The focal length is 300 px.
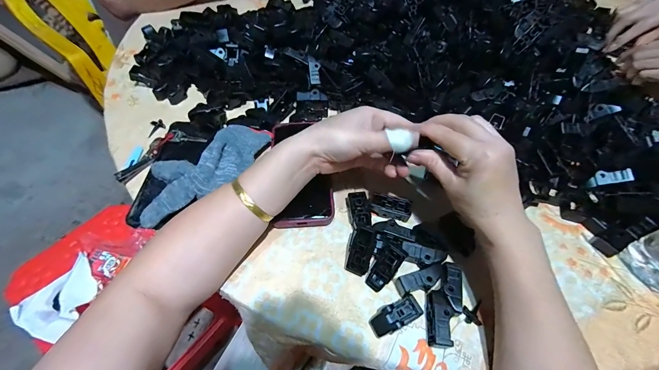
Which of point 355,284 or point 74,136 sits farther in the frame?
point 74,136

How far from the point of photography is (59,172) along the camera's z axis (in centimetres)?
143.8

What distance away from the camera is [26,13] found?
0.996 m

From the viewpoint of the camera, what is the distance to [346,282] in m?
0.323

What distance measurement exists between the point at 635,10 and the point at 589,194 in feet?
1.410

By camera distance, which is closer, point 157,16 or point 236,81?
point 236,81

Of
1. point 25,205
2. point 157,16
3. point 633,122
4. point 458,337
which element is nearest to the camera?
point 458,337

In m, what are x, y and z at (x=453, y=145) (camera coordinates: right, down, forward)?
(0.109, -0.035, 0.267)

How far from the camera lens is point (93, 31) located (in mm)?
1227

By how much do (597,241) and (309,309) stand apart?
34.1 cm

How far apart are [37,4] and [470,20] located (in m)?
2.141

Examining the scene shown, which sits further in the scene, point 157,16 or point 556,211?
point 157,16

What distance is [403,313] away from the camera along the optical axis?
289mm

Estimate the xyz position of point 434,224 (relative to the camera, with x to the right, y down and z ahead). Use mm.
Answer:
(114, 43, 328)

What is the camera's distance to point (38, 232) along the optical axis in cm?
125.6

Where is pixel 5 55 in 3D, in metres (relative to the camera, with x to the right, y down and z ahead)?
(-1.876, -0.751, 1.754)

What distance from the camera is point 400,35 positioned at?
463 mm

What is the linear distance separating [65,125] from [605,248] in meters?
2.085

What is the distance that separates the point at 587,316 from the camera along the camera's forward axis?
1.015 feet

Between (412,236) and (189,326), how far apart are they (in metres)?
0.997

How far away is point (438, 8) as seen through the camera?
0.436m

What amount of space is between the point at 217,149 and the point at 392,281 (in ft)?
0.827

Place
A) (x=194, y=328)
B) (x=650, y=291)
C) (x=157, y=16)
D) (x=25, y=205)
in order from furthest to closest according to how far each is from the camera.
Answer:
(x=25, y=205)
(x=194, y=328)
(x=157, y=16)
(x=650, y=291)
